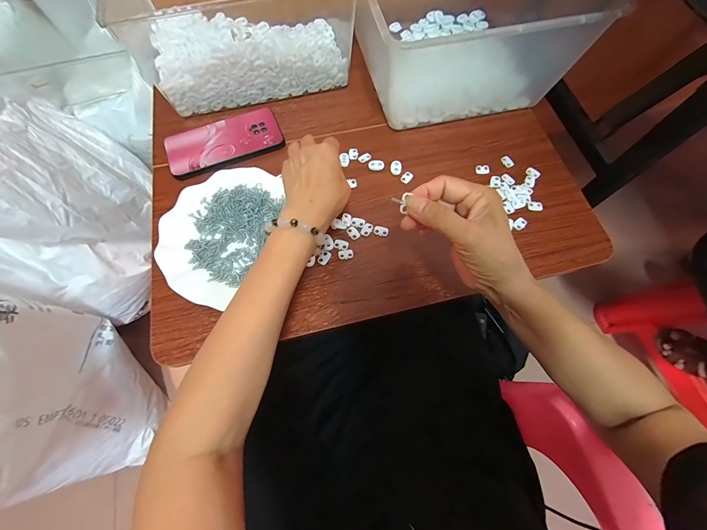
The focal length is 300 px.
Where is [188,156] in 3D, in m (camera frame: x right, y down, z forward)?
(-0.235, -0.155, 0.431)

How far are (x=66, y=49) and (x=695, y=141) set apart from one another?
1.859m

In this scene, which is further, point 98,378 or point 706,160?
point 706,160

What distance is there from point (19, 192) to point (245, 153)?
14.63 inches

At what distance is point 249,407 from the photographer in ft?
0.794

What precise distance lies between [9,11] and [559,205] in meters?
1.200

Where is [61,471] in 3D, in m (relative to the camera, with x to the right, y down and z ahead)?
(-0.570, 0.403, 0.591)

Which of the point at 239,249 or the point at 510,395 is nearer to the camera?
the point at 239,249

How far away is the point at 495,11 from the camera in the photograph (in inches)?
21.63

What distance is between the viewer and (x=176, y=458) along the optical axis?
19.4cm

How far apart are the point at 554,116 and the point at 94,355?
1.016m

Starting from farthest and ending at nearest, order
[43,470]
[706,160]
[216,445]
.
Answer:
[706,160], [43,470], [216,445]

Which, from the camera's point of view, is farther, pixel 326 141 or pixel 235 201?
pixel 235 201

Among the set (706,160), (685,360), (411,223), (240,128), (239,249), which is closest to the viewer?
(411,223)

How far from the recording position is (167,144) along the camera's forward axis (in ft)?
1.425

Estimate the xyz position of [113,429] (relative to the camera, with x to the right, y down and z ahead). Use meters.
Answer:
(-0.503, 0.344, 0.634)

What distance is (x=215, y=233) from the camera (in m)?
0.389

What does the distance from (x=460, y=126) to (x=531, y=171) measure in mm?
126

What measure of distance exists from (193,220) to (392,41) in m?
0.316

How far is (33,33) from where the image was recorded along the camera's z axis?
72.0 cm

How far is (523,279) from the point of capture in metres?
0.262

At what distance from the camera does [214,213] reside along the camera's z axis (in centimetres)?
39.6

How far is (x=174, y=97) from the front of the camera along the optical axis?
438 mm
